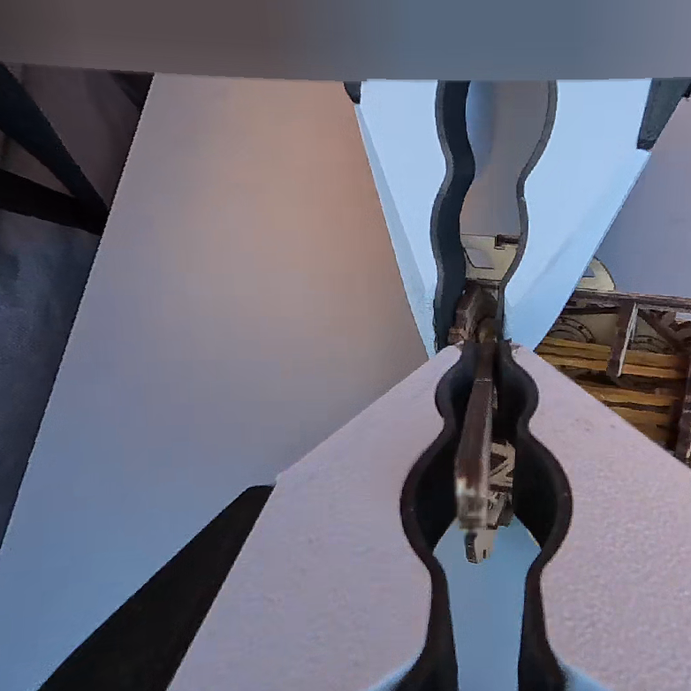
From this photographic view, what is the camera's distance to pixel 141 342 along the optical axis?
0.26 meters

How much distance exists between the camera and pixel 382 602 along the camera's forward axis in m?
0.08

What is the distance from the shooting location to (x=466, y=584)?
0.21m

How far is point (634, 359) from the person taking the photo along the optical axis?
165mm

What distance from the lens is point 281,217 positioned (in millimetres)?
267

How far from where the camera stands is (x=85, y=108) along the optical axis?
0.33m

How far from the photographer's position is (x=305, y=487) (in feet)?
0.32
